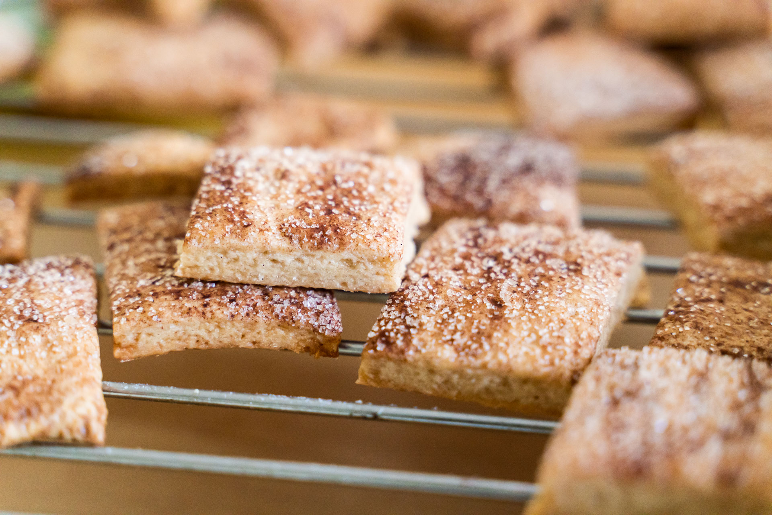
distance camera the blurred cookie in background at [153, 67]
approximately 23.3 cm
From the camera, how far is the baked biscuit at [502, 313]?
approximately 15.7 cm
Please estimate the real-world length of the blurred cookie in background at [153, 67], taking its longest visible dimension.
approximately 6.1 cm
